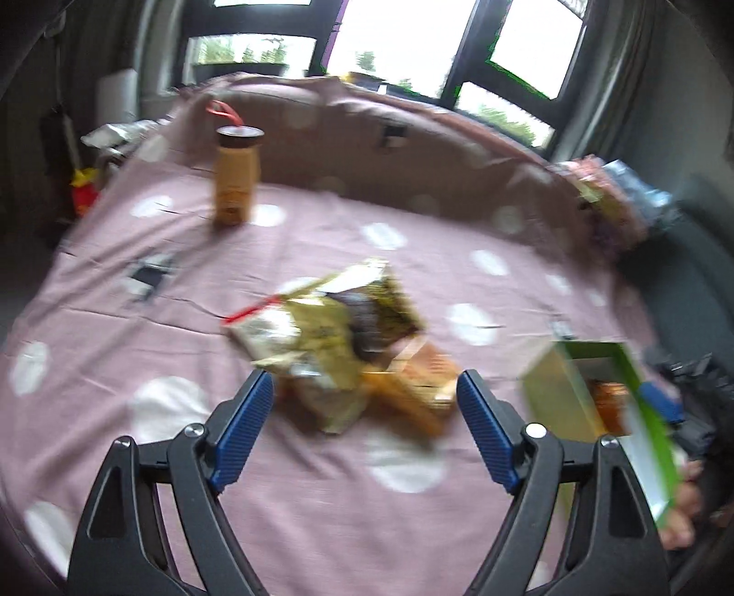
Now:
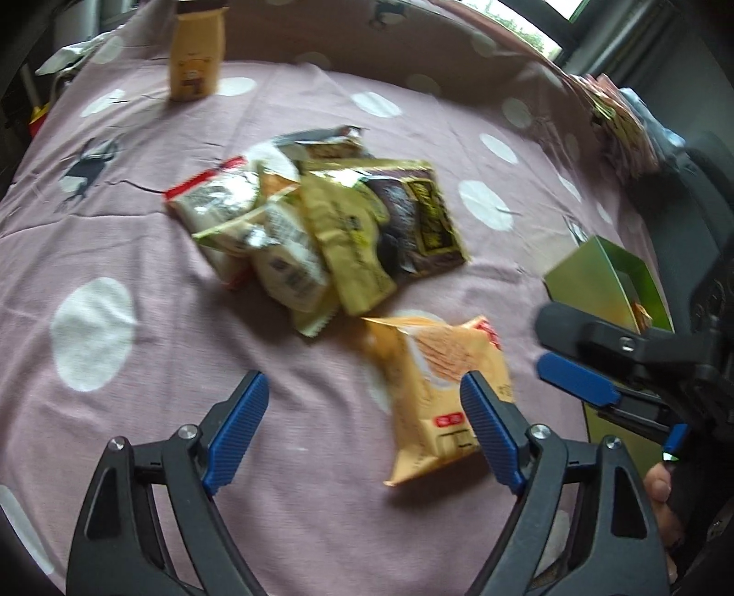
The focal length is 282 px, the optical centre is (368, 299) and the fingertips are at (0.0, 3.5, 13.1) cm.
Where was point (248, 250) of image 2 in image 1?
[292, 376]
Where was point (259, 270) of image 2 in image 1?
[299, 389]
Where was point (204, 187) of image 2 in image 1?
[256, 321]
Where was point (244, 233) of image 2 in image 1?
[290, 365]
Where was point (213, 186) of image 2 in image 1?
[263, 321]
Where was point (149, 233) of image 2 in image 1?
[213, 350]
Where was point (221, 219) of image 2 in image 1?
[272, 350]
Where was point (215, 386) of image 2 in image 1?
[266, 460]
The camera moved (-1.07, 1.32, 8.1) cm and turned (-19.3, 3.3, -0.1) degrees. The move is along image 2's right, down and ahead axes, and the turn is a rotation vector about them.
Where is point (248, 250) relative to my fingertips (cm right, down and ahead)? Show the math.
Same point in image 1: (292, 376)
Lens distortion: too large to triangulate
Estimated depth ≈ 12.6 cm
Right of the camera ≈ -5.8 cm
Down from the camera ≈ -2.4 cm
Offset = (right, down, depth) - fingertips = (-5.8, -2.4, 12.6) - (0.0, 3.5, 13.1) = (-5.8, -5.9, -0.5) cm
Would the fingertips close on that exact spot? no
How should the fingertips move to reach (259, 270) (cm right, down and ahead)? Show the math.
Same point in image 1: (299, 389)
Lens distortion: small
With the camera's turn undone = (299, 389) rotated by (19.3, -3.3, 0.1) degrees = (285, 292)
Disparity in x = 285 - 259 = 26 px
Pixels from centre = 285 - 368 = -83 px
Depth = (focal length * move right - pixels from centre * move ahead) / disparity = (282 * (-1.07) - (-83) * 8.1) / 26 = (-301.74 - (-672.3)) / 26 = 370.56 / 26 = 14.3 cm
Right of the camera ≈ -5.8 cm
Down from the camera ≈ -1.5 cm
Offset = (right, down, depth) - fingertips = (-5.8, -1.5, 14.3) - (0.0, 3.5, 13.1) = (-5.8, -5.0, 1.2) cm
Would the fingertips close on that exact spot? no
